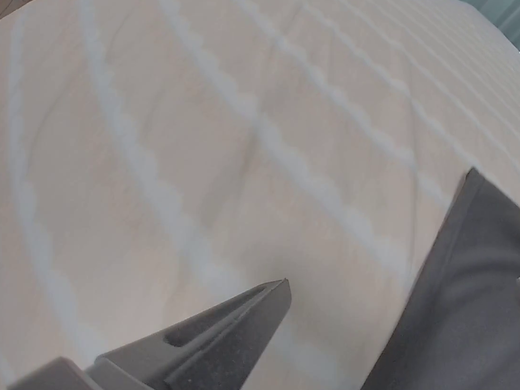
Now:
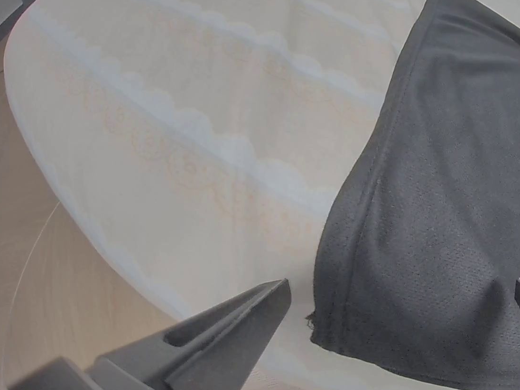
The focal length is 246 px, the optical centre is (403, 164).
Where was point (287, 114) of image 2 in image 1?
out of view
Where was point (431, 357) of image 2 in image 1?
out of view
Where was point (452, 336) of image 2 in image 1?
out of view
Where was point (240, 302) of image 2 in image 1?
on the gripper
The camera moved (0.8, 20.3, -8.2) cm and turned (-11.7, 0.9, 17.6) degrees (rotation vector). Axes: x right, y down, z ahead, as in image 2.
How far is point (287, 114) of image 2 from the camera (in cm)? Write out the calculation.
Same point in image 1: out of view, so can't triangulate
Estimated depth ≈ 12.5 cm
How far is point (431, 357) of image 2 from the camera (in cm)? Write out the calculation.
Same point in image 1: out of view, so can't triangulate
Estimated depth ≈ 9.2 cm
